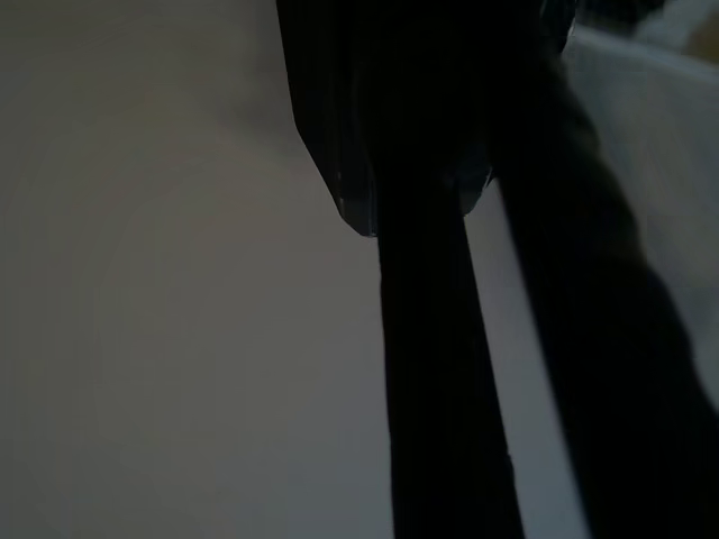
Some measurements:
Prompt: What depth would a depth sensor at the camera report for the surface at (464, 152)? Answer in a sentence.
Response: From the viewpoint of this photo, the surface at (464, 152) is 6.6 centimetres away.

Prompt: how far away is the surface at (476, 310) from the camera in this shot
Answer in a sentence.
Response: The depth of the surface at (476, 310) is 6.1 centimetres.

Prompt: Distance between the surface at (464, 152) and the surface at (476, 310) please
Answer in a sentence.
Response: The Euclidean distance from the surface at (464, 152) to the surface at (476, 310) measures 2.3 centimetres.

